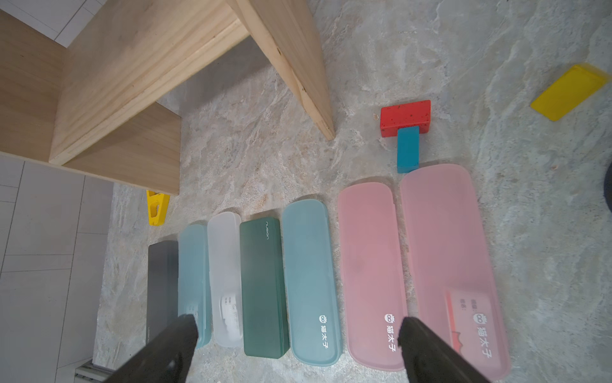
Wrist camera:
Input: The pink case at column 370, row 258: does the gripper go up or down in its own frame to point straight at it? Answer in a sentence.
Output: In the gripper's own frame, the vertical direction toward the pink case at column 370, row 258 is down.
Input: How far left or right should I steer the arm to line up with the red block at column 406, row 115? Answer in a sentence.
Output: The left-right offset of the red block at column 406, row 115 with respect to the end effector is 0.140 m to the right.
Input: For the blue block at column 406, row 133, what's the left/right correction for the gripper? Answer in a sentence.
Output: To line the gripper up with the blue block at column 406, row 133, it needs to move 0.140 m to the right.
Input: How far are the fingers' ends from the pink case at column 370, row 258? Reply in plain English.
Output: Distance from the fingertips to the pink case at column 370, row 258: 0.224 m.
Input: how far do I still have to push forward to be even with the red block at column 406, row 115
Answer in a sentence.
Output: In the pointing direction, the distance still to close between the jaws and the red block at column 406, row 115 is 0.235 m.
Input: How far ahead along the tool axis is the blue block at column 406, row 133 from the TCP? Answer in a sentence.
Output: The blue block at column 406, row 133 lies ahead of the gripper tips, along the gripper axis, by 0.225 m.
